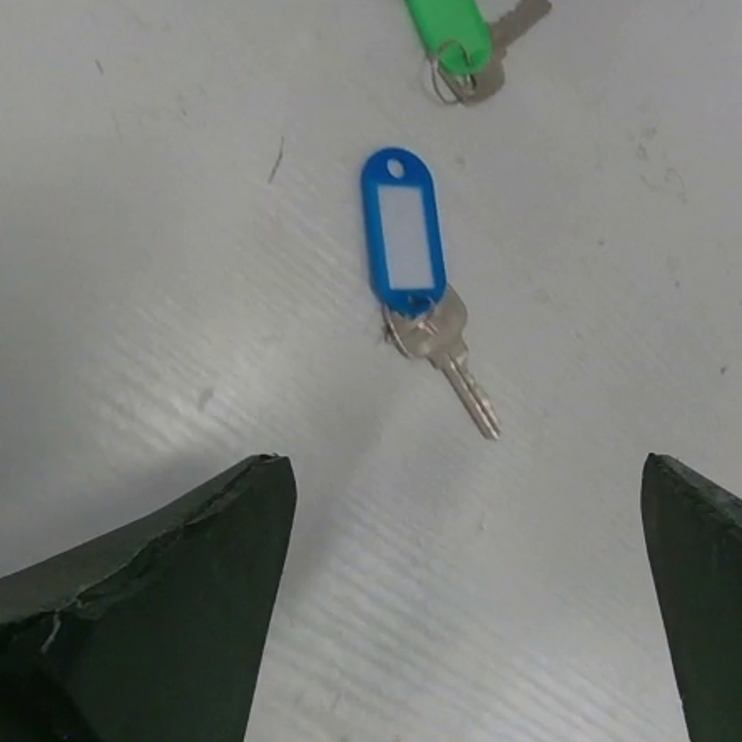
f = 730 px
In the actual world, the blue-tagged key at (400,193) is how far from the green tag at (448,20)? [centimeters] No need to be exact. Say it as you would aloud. six centimetres
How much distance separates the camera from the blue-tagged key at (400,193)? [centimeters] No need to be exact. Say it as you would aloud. twenty centimetres
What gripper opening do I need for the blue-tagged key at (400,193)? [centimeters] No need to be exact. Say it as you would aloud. two centimetres
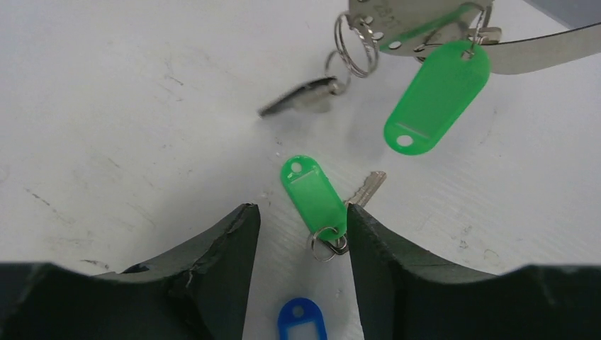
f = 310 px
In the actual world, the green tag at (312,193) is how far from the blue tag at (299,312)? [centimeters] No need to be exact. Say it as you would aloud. six centimetres
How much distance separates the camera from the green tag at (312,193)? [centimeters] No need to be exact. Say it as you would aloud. fifteen centimetres
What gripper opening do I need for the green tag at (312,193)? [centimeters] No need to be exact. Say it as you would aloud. two centimetres
